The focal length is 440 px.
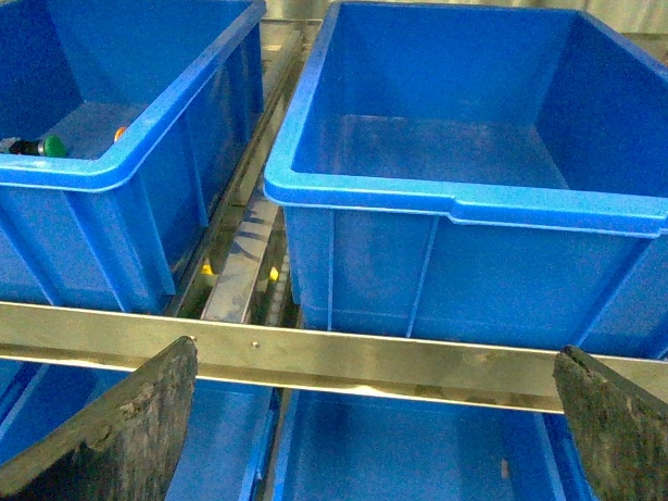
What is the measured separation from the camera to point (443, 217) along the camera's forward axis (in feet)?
0.90

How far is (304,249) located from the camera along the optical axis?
312mm

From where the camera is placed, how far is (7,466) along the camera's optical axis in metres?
0.06

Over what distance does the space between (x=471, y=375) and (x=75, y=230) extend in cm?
32.8

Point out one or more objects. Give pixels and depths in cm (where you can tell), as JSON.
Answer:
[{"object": "steel shelf rail", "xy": [343, 355], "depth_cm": 34.9}, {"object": "green-capped button", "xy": [50, 146]}]

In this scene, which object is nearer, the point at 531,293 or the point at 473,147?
the point at 531,293

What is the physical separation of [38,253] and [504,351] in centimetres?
37.4

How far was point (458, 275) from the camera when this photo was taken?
0.32 meters

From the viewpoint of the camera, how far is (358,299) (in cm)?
34.8

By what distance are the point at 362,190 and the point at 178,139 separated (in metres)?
0.20

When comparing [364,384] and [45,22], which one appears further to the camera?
[45,22]

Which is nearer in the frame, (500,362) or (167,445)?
(167,445)

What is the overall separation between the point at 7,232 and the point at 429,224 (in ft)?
1.01

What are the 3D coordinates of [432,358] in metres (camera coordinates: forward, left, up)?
(0.340, -0.078, -0.085)

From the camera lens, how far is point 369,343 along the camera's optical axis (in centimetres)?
33.7

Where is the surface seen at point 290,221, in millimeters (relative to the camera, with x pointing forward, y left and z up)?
(294, 29, 20)

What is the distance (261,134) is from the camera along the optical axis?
2.013 ft

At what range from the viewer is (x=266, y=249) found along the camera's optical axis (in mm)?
456
